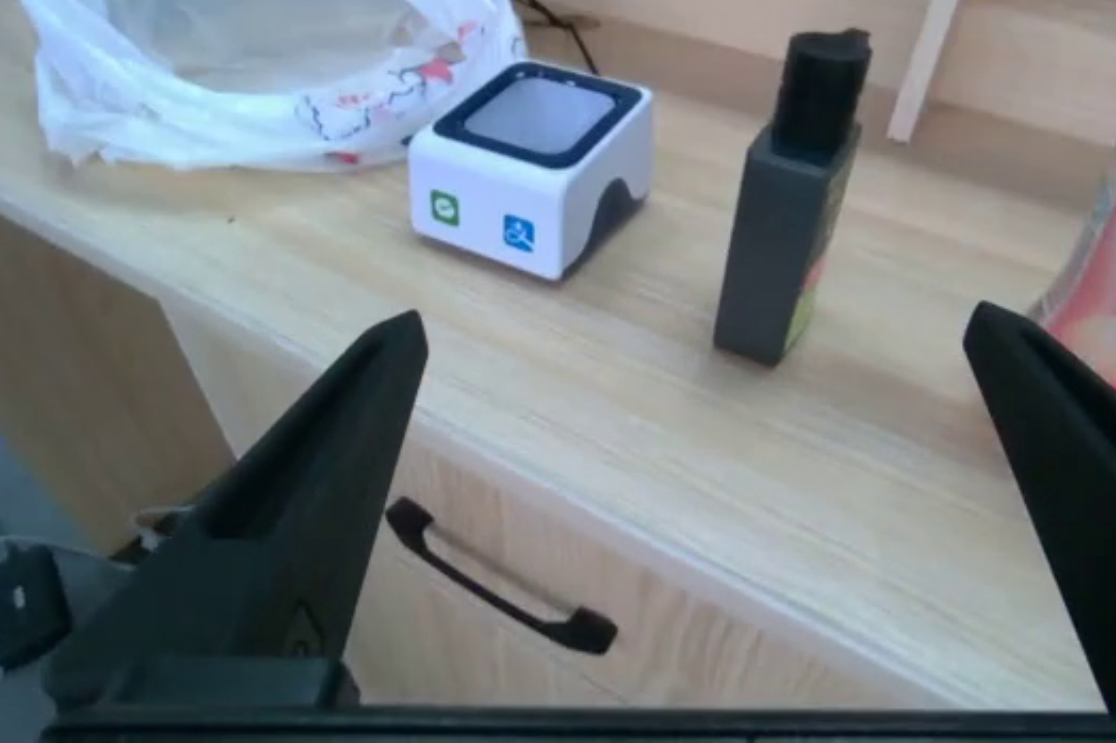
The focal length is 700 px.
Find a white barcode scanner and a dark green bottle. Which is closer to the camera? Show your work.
White barcode scanner: pixel (533, 167), depth: about 33.8 cm
Dark green bottle: pixel (791, 207), depth: about 27.3 cm
Depths: 27.3 < 33.8
Closer: dark green bottle
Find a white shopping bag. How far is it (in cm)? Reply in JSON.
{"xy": [250, 62], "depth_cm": 55.3}
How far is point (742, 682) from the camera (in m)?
0.288
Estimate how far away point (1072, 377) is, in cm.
10.0
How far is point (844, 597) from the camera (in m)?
0.251
